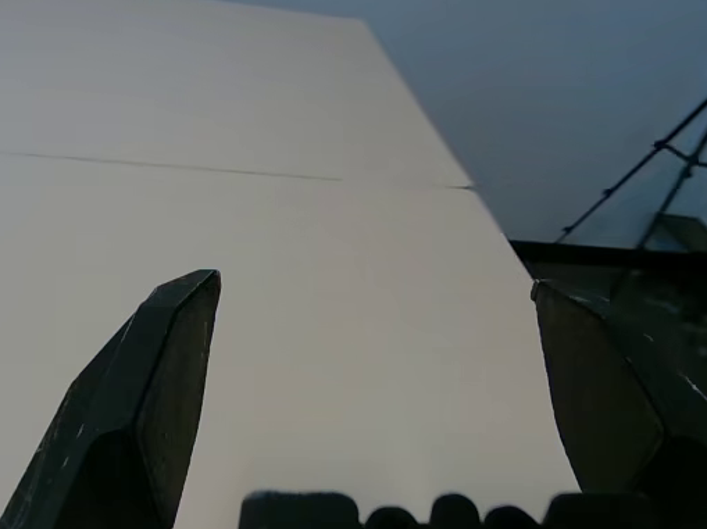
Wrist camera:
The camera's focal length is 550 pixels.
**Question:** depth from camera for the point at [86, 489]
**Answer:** 6.6 centimeters, roughly.

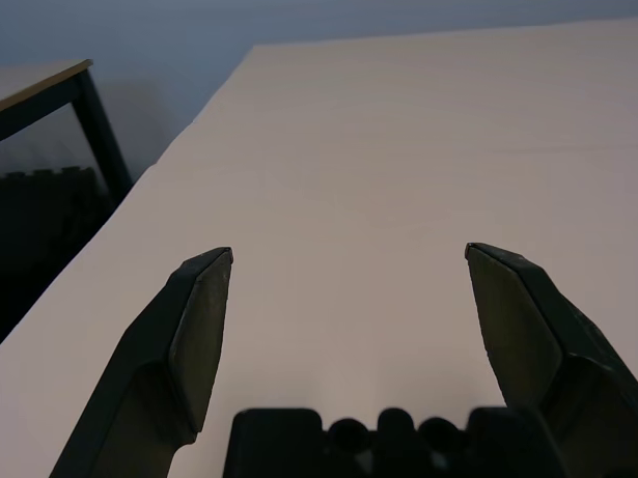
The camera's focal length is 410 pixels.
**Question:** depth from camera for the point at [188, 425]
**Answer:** 8.7 centimeters, roughly.

